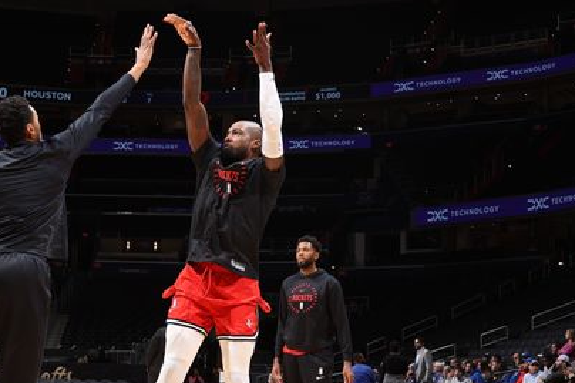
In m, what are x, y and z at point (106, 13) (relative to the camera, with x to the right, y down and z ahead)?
(-7.27, -7.14, 41.58)

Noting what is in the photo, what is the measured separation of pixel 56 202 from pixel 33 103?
3463 centimetres

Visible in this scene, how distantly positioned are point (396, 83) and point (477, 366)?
55.2ft

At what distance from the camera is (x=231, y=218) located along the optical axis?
5.57 m

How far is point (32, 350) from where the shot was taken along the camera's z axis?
4.76 metres

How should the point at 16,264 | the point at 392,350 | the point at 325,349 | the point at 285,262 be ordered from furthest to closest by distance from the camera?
the point at 285,262
the point at 392,350
the point at 325,349
the point at 16,264

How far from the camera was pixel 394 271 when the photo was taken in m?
37.0

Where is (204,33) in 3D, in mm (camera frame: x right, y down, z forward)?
(-3306, -6266, 41415)

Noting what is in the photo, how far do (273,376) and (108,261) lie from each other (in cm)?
2790

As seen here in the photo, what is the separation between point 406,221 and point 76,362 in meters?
12.0

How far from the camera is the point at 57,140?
199 inches

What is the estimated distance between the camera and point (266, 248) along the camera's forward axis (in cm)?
3724

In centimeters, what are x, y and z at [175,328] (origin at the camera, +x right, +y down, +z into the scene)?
(-59, 72, 545)

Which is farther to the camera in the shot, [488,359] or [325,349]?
[488,359]

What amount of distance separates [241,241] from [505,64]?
31041mm

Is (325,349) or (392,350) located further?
(392,350)

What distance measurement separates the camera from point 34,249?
486 centimetres

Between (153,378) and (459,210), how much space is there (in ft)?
69.6

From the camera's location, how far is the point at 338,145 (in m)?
36.9

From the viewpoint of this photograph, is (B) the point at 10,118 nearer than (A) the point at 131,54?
Yes

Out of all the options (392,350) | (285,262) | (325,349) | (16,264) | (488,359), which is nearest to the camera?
(16,264)

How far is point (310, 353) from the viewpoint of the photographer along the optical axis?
8.69 meters

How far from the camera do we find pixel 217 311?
18.1ft
